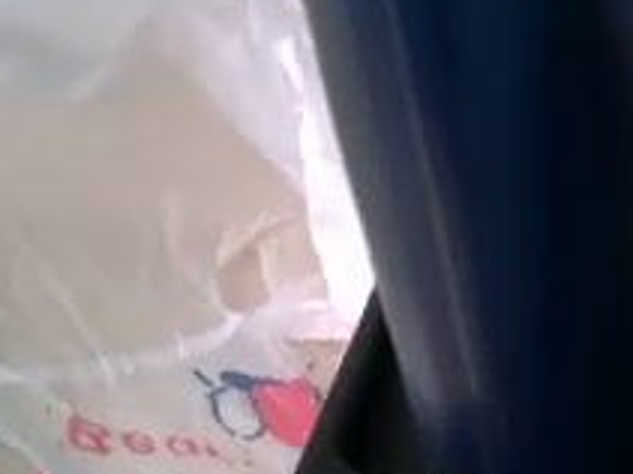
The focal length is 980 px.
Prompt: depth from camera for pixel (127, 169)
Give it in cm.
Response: 42.3 centimeters.

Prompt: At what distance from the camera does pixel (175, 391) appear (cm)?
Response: 37.2 centimeters.

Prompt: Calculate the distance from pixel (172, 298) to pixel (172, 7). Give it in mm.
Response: 118 millimeters.

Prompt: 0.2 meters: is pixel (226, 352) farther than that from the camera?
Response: Yes.

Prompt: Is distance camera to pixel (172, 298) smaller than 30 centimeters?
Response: No.

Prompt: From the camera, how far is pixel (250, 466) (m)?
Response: 0.347 meters.

